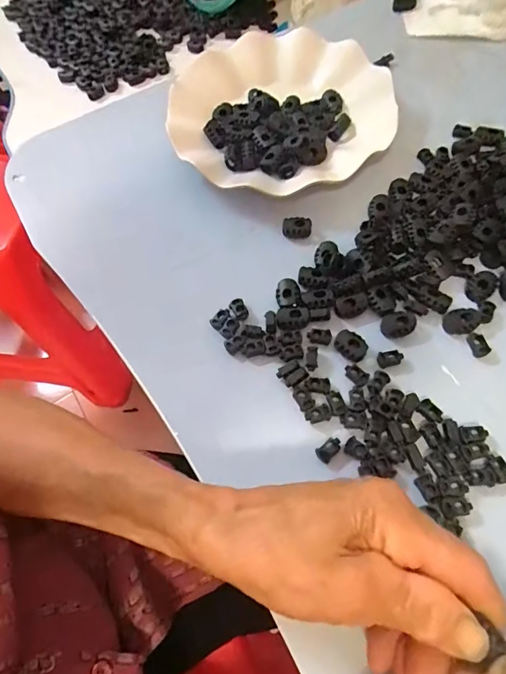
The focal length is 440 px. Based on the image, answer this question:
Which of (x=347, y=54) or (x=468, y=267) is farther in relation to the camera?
(x=347, y=54)

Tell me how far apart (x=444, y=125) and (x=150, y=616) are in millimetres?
452

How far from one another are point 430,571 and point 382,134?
0.295m

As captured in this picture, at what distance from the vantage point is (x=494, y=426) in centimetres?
25.6

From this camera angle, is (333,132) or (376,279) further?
(333,132)

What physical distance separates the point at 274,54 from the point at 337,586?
40.8cm

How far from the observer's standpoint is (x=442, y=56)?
412 mm

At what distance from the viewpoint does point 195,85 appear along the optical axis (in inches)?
14.44

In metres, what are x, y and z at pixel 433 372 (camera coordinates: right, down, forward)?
(0.113, 0.022, 0.275)

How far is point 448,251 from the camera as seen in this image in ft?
0.986

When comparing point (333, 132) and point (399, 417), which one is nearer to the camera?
point (399, 417)

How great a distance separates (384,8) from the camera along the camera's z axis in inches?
17.11

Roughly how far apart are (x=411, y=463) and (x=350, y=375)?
62 mm

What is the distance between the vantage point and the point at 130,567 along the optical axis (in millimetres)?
326

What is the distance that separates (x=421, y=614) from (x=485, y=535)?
0.085 m

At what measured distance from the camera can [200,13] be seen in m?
0.581

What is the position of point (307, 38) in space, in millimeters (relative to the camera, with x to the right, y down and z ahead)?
(48, -262, 384)

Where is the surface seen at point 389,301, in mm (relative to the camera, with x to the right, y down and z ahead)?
(92, -24, 294)

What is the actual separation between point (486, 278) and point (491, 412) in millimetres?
91

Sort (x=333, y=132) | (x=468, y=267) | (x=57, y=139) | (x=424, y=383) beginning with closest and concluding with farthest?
(x=424, y=383), (x=468, y=267), (x=333, y=132), (x=57, y=139)

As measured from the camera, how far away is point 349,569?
16.8 cm

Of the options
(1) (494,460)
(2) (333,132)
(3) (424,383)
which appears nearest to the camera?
(1) (494,460)

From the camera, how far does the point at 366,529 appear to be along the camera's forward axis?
0.587ft
